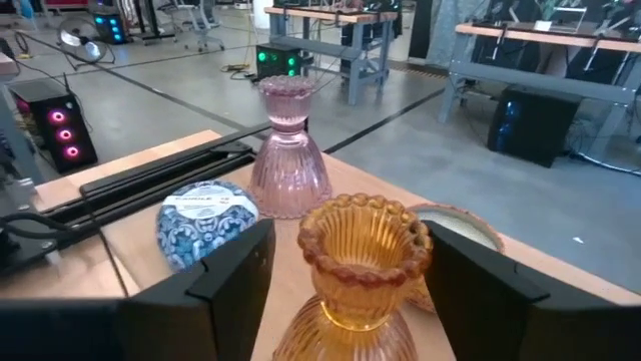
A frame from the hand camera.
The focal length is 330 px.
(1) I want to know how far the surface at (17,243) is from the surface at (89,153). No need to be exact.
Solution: Around 2.1 meters
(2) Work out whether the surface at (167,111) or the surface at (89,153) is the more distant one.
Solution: The surface at (167,111)
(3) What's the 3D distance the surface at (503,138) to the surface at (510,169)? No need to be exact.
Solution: Around 0.3 meters
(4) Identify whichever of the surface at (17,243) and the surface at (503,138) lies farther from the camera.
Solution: The surface at (503,138)
